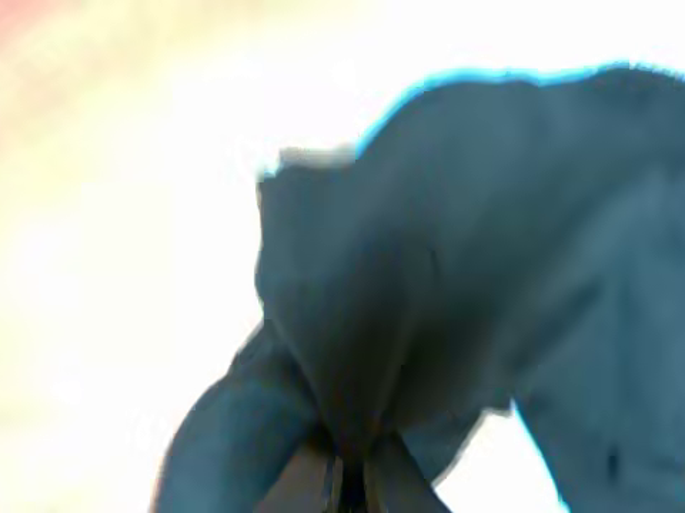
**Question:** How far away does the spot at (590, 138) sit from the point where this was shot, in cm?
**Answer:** Approx. 35.7 cm

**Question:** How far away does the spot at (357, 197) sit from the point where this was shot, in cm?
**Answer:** Approx. 37.6 cm

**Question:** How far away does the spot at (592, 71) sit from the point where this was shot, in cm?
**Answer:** Approx. 37.0 cm

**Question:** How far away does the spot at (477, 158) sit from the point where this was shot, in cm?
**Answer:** Approx. 36.4 cm

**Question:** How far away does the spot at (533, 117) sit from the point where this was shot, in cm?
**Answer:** Approx. 36.3 cm

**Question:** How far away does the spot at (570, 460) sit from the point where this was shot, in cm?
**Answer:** Approx. 35.8 cm

